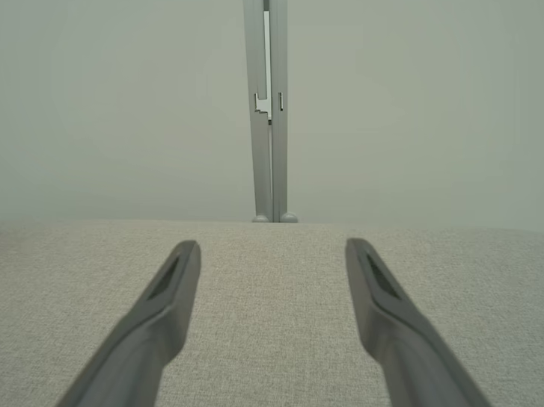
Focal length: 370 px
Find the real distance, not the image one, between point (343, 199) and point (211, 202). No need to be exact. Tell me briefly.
Roughly 26 cm.
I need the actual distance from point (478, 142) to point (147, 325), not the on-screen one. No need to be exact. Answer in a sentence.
I get 71 cm.
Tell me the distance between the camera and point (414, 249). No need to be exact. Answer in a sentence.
The depth is 39 cm.
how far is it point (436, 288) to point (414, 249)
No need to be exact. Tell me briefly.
Around 7 cm, point to point.
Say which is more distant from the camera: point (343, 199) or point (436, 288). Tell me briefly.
Point (343, 199).
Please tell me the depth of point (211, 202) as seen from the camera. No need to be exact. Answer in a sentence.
The depth is 72 cm.
